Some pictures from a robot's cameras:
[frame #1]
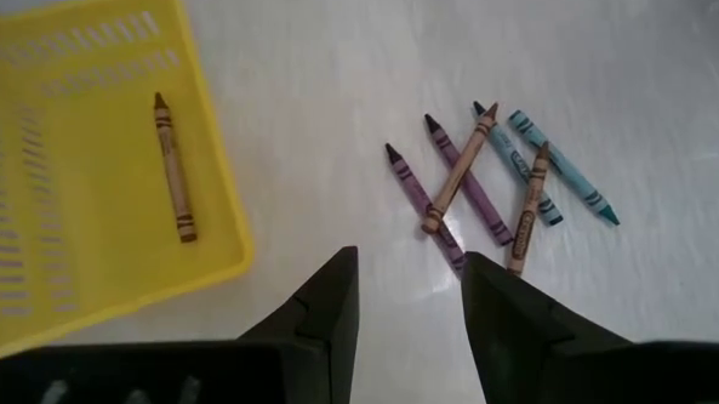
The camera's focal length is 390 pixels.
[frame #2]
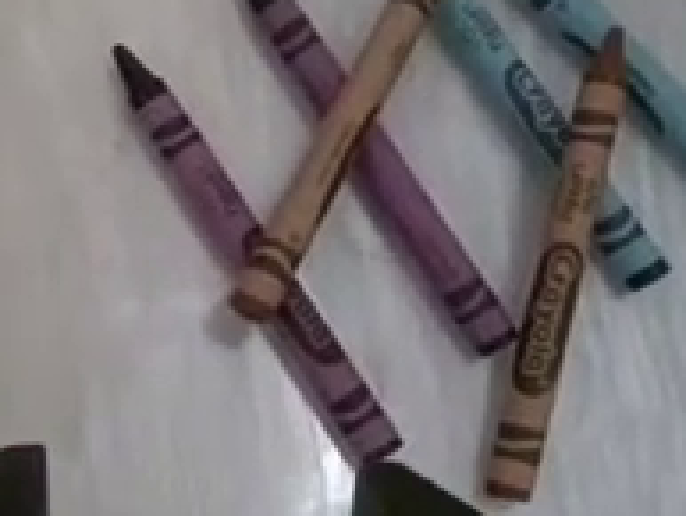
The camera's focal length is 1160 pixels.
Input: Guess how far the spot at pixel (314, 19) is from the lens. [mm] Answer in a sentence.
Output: From where the picture was taken, the spot at pixel (314, 19) is about 240mm away.
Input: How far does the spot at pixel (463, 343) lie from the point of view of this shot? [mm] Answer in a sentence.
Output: The spot at pixel (463, 343) lies at roughly 229mm from the camera.
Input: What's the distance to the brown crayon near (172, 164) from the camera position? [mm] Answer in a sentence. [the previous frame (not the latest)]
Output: The camera sees the brown crayon near (172, 164) at a depth of 230mm.
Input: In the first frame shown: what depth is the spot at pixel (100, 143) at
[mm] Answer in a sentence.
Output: Along the camera's viewing axis, the spot at pixel (100, 143) is 241mm out.
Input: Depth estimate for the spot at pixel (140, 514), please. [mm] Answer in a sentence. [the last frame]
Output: The estimated depth of the spot at pixel (140, 514) from the camera is 204mm.
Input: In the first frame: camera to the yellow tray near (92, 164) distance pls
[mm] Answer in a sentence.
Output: The camera is separated from the yellow tray near (92, 164) by 237mm.
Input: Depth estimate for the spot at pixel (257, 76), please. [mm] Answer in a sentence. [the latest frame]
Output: Looking through the camera, the spot at pixel (257, 76) is about 234mm away.
